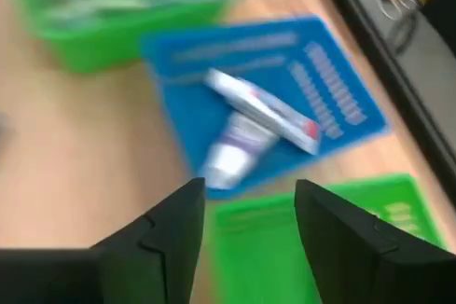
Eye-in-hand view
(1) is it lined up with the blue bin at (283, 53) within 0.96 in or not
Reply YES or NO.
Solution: NO
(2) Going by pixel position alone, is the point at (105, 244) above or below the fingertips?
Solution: The point at (105, 244) appears below the fingertips in the image.
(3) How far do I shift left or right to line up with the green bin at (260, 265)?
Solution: It comes to 1.2 cm to the right.
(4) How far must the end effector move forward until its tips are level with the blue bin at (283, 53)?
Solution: About 18.1 cm, forward only.
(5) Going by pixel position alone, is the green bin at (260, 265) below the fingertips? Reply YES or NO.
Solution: YES.
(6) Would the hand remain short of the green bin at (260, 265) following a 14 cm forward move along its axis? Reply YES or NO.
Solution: NO
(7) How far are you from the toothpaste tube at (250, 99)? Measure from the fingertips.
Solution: About 14.1 cm straight-line.
